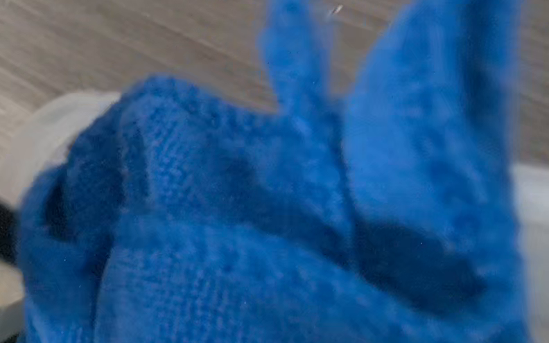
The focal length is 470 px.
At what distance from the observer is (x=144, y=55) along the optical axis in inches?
6.82

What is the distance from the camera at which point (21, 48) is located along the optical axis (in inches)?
7.13

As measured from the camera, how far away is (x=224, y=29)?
0.169 meters

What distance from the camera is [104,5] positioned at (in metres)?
0.176

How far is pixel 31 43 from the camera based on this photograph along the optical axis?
18.1 cm

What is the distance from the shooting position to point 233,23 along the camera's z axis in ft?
0.552
